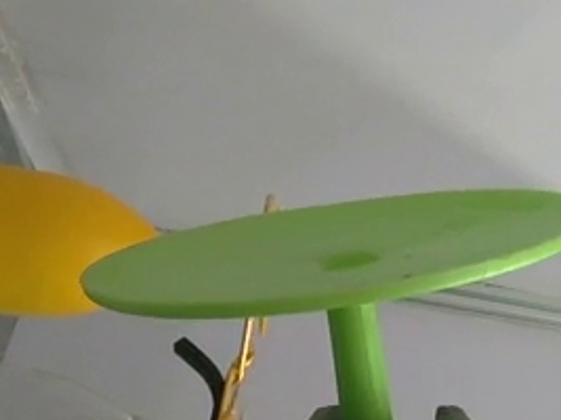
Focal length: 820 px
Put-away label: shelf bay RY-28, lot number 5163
Query: I'd like the distance from the camera to the stem seen at <372, 383>. (Unit: cm)
Result: Its depth is about 12.7cm.
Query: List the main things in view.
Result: Green disc on a post, rounded yellow-orange object, thin gold-coloured object, curved black piece
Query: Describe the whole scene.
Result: A flat green disc on a green post fills much of the view, with a smooth, rounded yellow-orange object to its left. A thin gold-coloured object and a curved black piece show beneath the disc. The background is a plain pale grey surface.
Query: Depth to pixel <286, 265>, please. (Unit: cm)
Result: 12.5cm, roughly.
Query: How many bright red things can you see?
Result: None
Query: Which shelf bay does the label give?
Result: RY-28
